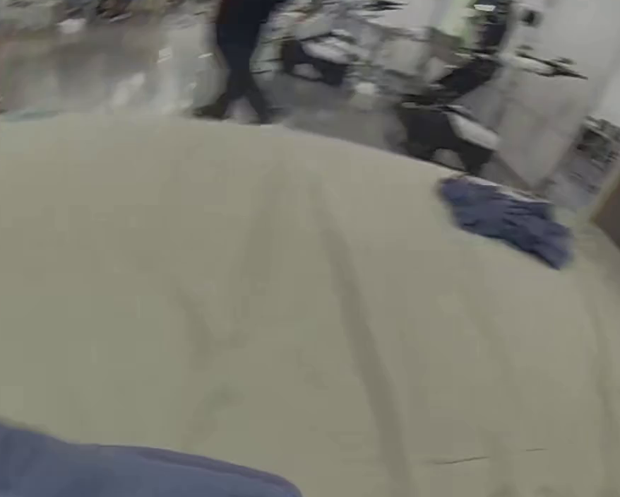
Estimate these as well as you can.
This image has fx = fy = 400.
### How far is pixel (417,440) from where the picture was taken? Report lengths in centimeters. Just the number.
32.0

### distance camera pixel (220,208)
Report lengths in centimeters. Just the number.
54.7

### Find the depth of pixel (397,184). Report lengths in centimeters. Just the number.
81.1

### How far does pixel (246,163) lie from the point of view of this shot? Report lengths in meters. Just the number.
0.698

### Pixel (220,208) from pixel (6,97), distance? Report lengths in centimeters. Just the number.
277.5

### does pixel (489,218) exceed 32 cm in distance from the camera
Yes

